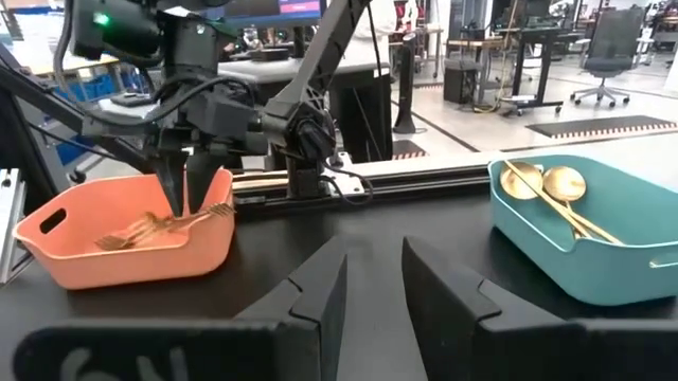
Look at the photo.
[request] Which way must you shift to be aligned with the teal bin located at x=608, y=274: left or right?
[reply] right
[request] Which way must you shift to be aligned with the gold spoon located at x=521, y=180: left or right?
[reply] right
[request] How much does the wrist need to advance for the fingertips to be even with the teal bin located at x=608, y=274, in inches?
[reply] 6.4 inches
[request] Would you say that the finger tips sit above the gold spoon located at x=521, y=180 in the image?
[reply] no
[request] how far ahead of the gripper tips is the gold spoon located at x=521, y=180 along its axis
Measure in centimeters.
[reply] 30.3 centimeters
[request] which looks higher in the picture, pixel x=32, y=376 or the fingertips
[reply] the fingertips
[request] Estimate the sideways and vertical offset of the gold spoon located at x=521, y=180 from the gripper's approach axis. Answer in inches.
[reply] right by 8.2 inches, down by 3.1 inches
